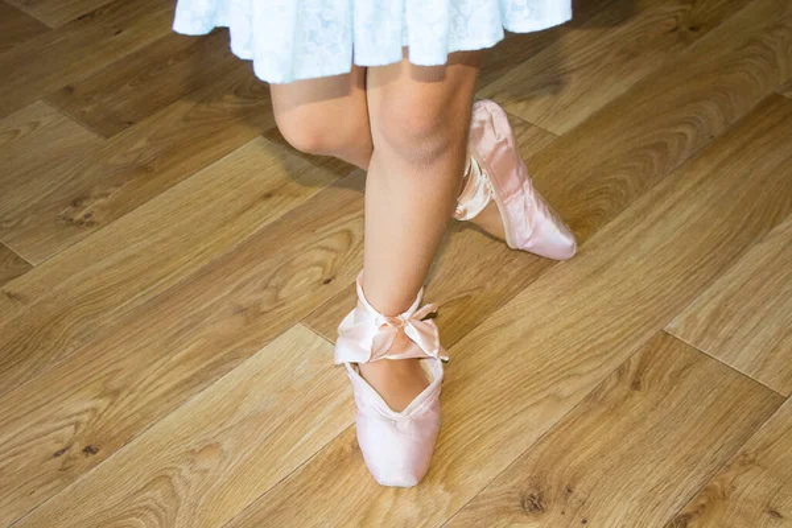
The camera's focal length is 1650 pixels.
In the real world, how wide is the ribbon bow near x=386, y=334?
Answer: 0.08 m.
Before I pick it up, is the satin pointe shoe near x=374, y=416 wider than 0.05 m? Reply YES or NO.
Answer: YES.
Give the depth of the ribbon bow near x=386, y=334 relative to the camera.
Answer: 1.34 m.
